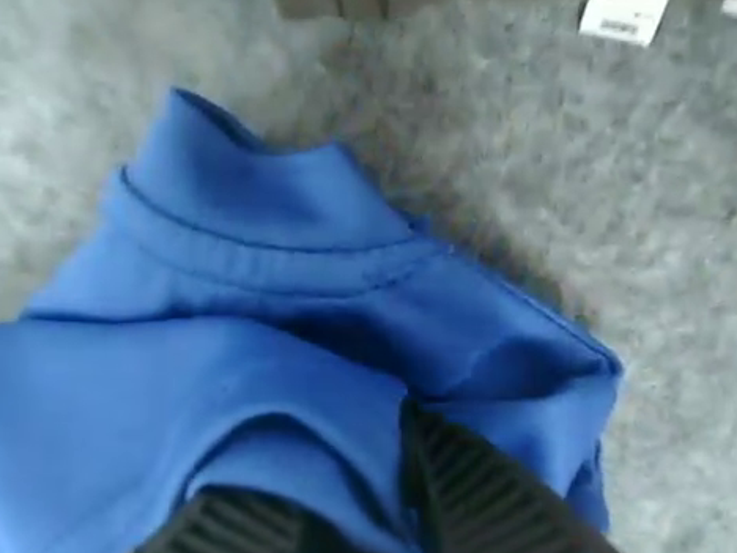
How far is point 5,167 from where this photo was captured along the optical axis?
110 mm

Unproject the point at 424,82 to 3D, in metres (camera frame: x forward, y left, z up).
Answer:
(0.101, -0.008, 0.027)

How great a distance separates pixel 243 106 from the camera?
0.105 meters

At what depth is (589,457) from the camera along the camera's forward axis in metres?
0.116

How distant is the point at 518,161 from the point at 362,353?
3.8 centimetres

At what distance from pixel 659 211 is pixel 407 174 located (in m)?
0.038

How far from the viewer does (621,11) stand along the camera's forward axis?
95mm

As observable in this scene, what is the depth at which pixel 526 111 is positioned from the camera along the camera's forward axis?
10.1 cm

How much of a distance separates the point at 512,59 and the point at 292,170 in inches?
1.37

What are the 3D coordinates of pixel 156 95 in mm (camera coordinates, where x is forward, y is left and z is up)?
(104, 30, 26)

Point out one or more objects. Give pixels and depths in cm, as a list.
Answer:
- blue shirt [155,344]: 10.8 cm

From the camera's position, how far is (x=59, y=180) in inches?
4.33

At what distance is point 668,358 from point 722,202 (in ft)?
0.087

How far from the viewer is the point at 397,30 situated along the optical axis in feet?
0.324

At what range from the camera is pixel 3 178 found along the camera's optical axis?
11.0 centimetres
